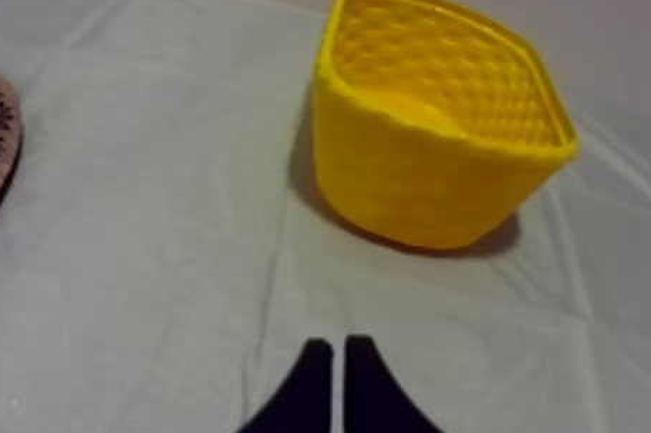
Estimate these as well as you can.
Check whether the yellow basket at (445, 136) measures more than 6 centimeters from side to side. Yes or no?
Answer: yes
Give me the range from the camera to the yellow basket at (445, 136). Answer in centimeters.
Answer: ~30 centimeters
